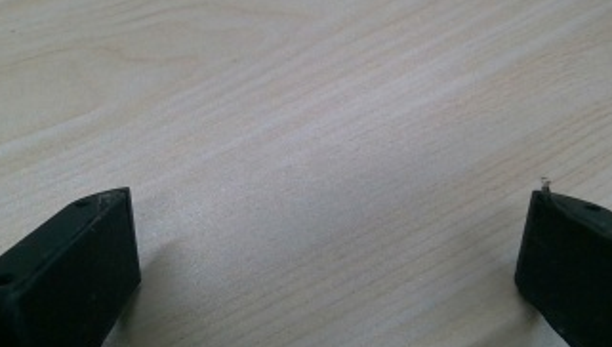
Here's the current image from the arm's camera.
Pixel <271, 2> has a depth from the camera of 14.6 centimeters.
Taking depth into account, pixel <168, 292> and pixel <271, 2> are 10.3 centimeters apart.
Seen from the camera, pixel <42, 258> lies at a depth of 6.1 centimeters.
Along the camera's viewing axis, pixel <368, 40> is 13.8 centimeters out.
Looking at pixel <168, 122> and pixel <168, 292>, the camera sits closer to pixel <168, 292>.
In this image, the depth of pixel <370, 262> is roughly 10.3 centimeters.
